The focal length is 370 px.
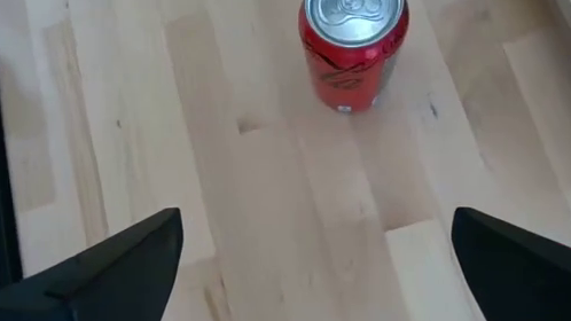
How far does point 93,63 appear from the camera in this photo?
36.8 cm

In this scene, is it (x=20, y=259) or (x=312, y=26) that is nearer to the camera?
(x=312, y=26)

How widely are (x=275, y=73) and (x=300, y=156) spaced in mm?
79

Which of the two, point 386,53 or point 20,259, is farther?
point 20,259

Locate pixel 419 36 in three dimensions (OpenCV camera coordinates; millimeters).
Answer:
(115, -107, 321)

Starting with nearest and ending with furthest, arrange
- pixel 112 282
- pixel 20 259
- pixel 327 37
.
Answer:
pixel 112 282
pixel 327 37
pixel 20 259

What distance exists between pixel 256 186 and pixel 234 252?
0.060 m

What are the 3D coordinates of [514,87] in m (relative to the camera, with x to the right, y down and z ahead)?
(0.188, -0.060, 0.303)

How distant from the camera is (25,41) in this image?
38.5 cm

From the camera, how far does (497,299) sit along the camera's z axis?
90 mm

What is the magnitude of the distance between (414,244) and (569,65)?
19.2cm

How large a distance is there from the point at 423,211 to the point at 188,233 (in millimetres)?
200

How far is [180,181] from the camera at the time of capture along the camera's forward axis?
0.336 meters

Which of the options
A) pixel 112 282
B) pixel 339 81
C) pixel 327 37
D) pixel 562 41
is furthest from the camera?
pixel 562 41

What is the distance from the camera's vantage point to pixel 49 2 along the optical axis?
0.387 m

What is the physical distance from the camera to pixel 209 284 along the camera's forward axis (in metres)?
0.319

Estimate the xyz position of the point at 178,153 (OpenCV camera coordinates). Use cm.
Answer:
(-9.7, -0.7, 34.0)

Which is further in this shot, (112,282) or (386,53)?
(386,53)

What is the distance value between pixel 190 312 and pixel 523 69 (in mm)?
344

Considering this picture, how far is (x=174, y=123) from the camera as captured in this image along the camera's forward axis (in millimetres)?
345

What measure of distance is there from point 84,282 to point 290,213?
0.849 feet

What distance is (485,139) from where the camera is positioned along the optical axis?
0.989ft

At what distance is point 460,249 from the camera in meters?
0.107
